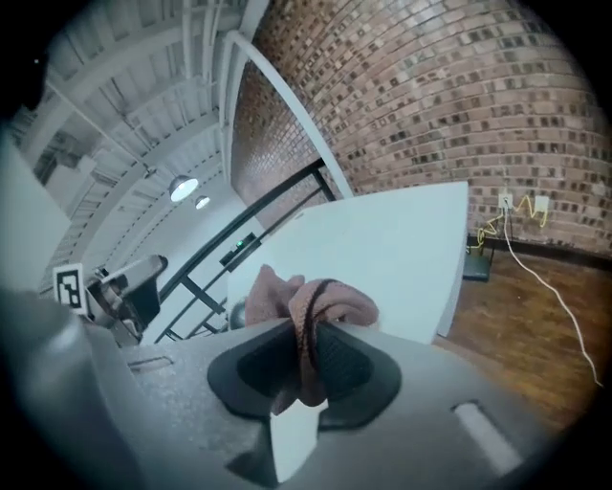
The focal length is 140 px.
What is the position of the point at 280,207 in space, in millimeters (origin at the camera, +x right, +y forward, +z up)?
(-577, 3045, 834)

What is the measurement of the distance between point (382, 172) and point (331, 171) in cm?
42.0

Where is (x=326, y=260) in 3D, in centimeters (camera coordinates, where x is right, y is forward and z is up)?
(4.4, 32.2, -3.4)

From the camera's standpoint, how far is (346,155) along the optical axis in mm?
1085

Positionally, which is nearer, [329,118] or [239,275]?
[239,275]

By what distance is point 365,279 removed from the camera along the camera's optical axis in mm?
217

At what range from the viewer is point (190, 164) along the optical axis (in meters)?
2.828

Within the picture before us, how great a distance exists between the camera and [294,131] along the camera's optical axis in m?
1.269

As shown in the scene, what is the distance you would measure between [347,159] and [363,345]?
1.346 m

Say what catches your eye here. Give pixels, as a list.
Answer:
- cloth (309, 304)

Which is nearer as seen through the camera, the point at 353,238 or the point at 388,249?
the point at 388,249

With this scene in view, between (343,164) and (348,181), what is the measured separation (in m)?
0.172

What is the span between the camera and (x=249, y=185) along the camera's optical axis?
3.586 meters

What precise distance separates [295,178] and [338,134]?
515mm

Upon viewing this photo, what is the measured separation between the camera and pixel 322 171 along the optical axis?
1419 mm

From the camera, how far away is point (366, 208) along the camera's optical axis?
399 mm

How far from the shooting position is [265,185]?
109.61 inches
